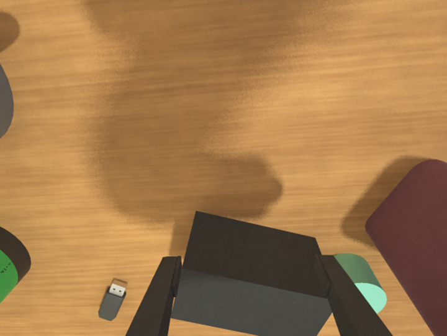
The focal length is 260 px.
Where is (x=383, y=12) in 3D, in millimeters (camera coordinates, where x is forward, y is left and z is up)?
(130, -80, 77)

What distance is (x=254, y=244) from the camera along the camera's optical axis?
0.568 ft

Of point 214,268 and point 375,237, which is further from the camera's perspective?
point 375,237

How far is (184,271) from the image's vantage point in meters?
0.14

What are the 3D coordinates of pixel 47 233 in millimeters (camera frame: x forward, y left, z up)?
(207, 139, -51)

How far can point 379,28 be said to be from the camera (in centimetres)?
13.3

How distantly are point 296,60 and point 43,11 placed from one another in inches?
5.38

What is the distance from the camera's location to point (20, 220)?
20.3cm

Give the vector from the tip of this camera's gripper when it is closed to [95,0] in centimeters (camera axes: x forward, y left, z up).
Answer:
(1.0, 7.7, 12.9)

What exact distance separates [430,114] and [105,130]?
0.638ft

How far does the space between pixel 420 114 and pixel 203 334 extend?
255 millimetres

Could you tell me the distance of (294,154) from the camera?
16.6 centimetres

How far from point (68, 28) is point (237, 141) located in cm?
11.2

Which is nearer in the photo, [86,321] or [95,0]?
[95,0]

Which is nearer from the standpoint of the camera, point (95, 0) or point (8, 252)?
point (95, 0)

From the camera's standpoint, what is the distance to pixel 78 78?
0.499 feet

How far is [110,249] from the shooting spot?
0.21 m

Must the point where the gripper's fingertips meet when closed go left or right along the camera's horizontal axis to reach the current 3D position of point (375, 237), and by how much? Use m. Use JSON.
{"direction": "right", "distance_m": 0.089}

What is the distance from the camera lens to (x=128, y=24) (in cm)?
13.8

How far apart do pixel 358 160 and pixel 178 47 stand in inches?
5.01

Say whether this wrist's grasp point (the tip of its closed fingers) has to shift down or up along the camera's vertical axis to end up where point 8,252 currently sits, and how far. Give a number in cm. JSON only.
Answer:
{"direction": "down", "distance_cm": 2.1}

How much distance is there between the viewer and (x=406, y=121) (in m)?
0.15

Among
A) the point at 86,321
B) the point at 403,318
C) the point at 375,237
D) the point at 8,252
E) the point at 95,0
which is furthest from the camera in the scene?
the point at 86,321

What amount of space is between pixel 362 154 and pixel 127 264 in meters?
0.20

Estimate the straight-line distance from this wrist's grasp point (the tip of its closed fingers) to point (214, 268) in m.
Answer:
0.03

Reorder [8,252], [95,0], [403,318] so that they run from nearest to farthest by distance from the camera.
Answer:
[95,0], [8,252], [403,318]

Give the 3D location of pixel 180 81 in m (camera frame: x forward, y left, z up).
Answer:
(0.150, 0.025, 0.049)
